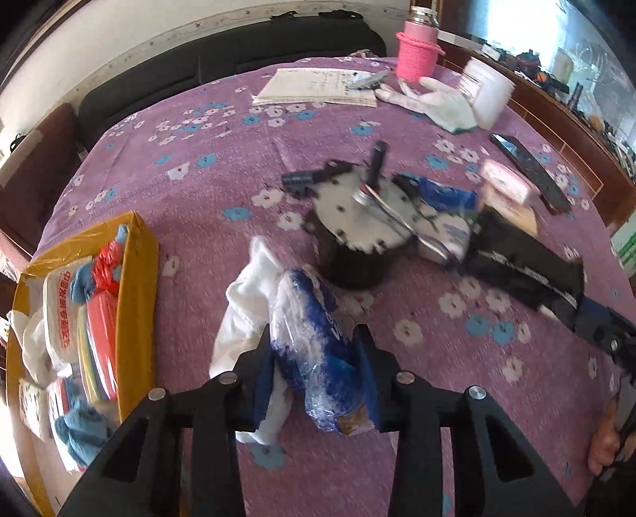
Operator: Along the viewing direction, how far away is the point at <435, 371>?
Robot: 4.9in
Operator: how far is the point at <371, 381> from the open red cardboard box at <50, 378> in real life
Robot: I can't see the open red cardboard box here.
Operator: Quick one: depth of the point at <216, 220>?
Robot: 7.3in
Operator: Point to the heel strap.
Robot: I'd need a view that shows the heel strap, and this one doesn't.
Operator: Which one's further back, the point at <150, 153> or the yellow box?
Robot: the point at <150, 153>
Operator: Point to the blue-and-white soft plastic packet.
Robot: <314, 342>
